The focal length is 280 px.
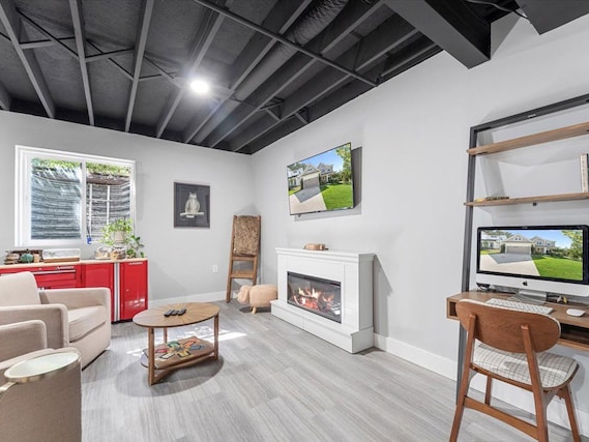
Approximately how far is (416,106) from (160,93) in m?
2.98

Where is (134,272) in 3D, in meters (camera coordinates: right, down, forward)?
(-2.21, 0.71, 3.97)

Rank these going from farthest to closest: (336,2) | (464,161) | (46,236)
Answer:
(46,236)
(464,161)
(336,2)

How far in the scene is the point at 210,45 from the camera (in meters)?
2.52

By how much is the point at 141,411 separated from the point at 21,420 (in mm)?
814

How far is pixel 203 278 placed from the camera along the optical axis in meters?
4.94

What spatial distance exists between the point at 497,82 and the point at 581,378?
2048mm

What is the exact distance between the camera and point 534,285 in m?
1.79

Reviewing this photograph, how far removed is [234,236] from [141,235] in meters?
1.45

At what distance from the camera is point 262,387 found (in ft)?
7.41

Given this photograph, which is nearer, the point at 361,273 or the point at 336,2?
the point at 336,2

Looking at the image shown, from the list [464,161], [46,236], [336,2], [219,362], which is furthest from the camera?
[46,236]

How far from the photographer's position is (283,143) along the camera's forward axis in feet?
15.0

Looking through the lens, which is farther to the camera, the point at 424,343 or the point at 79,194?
the point at 79,194

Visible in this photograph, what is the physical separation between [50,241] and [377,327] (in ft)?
14.3

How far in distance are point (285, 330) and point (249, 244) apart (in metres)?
1.97

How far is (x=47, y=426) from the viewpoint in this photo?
4.50 ft

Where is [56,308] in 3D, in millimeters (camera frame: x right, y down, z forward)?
(-1837, 680, 2239)

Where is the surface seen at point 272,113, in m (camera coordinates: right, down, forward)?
(-0.28, -1.40, 3.70)

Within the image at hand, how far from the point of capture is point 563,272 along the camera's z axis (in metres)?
1.68

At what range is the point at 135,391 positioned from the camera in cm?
223

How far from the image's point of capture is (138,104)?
12.5ft
